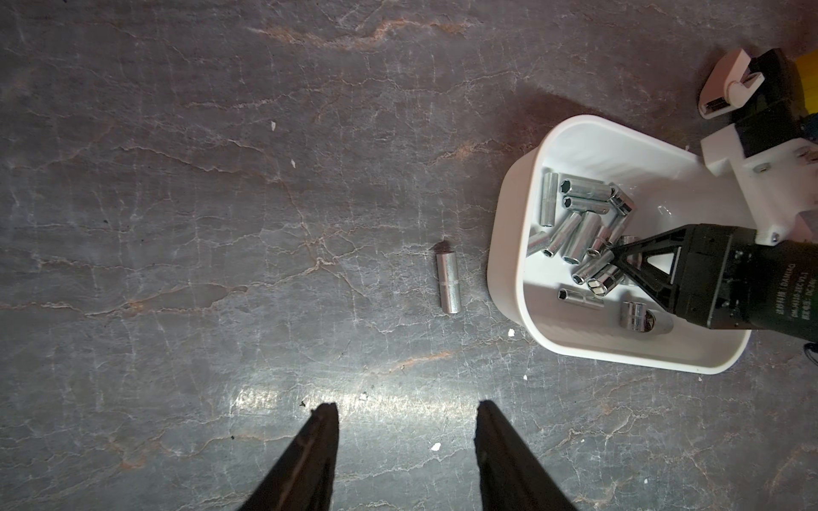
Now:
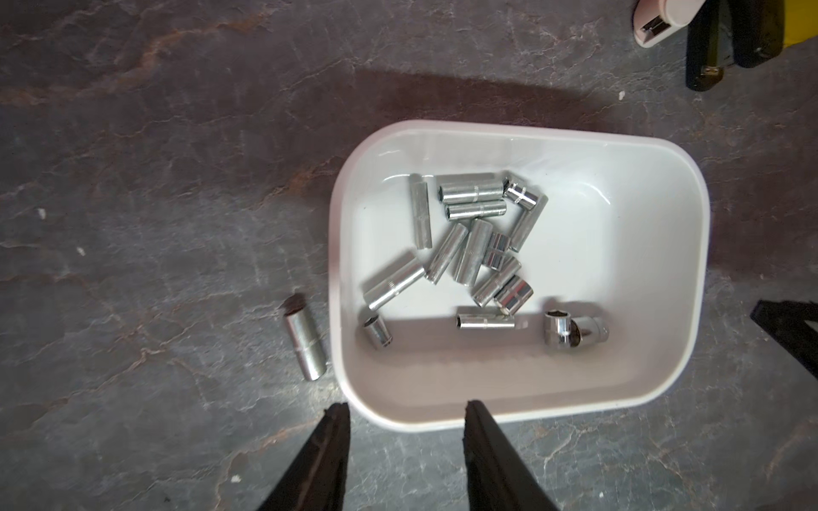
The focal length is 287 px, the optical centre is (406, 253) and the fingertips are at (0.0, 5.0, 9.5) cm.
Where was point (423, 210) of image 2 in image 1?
[553, 195]
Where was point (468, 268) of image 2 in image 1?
[578, 249]
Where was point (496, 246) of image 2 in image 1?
[602, 236]
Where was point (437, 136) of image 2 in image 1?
[599, 132]
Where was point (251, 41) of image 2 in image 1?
[451, 41]
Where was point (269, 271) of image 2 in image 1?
[428, 216]
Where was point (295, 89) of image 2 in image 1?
[474, 83]
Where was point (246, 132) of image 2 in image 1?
[434, 105]
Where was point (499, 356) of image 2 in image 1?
[586, 329]
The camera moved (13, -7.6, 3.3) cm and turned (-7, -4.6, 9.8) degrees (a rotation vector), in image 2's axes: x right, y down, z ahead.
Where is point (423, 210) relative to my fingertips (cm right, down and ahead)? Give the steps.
In image 1: (553, 195)
Lens distortion: small
Without the rotation = (553, 195) rotated by (7, 4.6, -9.8) degrees = (574, 125)
Parallax in x = 574 - 423 = 151 px
Pixels from centre = 574 - 406 = 168 px
Depth = (focal length * move right - pixels from centre * move ahead) / parallax = (287 * 13 - 168 * 3.3) / 151 = (3731 - 554.4) / 151 = 3176.6 / 151 = 21.0 cm
Right of the camera ~ 1.3 cm
Down from the camera ~ -2.9 cm
From the fingertips = (right, down, depth) - fingertips = (1.3, -2.9, 21.0) - (0.0, 5.0, 9.5) = (1.3, -7.9, 11.5) cm
If I closed now, would that point be between the fingertips? no
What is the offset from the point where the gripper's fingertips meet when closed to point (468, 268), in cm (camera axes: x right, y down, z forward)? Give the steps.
In image 1: (578, 249)
Lens distortion: small
Without the rotation = (578, 249) rotated by (7, 4.6, -9.8) degrees = (607, 179)
Parallax in x = 607 - 468 = 139 px
Pixels from centre = 607 - 406 = 201 px
Depth = (focal length * move right - pixels from centre * move ahead) / parallax = (287 * 13 - 201 * 3.3) / 139 = (3731 - 663.3) / 139 = 3067.7 / 139 = 22.1 cm
Right of the camera ~ 4.8 cm
Down from the camera ~ 1.0 cm
From the fingertips = (right, down, depth) - fingertips = (4.8, 1.0, 22.1) - (0.0, 5.0, 9.5) = (4.8, -4.0, 12.6) cm
If I closed now, would that point be between the fingertips? no
